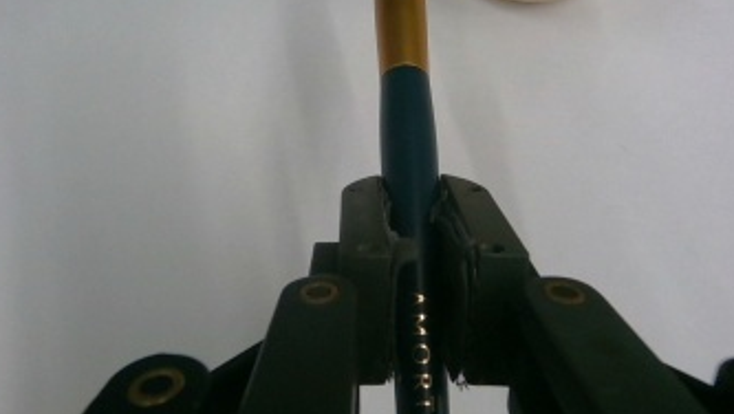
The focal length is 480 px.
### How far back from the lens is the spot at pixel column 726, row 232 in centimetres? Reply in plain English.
24.0 centimetres or so.

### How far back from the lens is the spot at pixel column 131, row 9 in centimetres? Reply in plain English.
23.1 centimetres or so.

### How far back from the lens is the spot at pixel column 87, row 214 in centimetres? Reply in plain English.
20.0 centimetres or so.

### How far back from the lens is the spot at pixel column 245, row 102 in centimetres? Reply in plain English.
22.5 centimetres or so.

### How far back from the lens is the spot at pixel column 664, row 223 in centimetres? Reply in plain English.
23.6 centimetres or so.

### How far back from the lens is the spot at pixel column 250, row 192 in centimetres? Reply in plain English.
21.2 centimetres or so.

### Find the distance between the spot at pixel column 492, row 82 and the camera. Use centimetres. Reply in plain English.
Estimated at 24.7 centimetres.

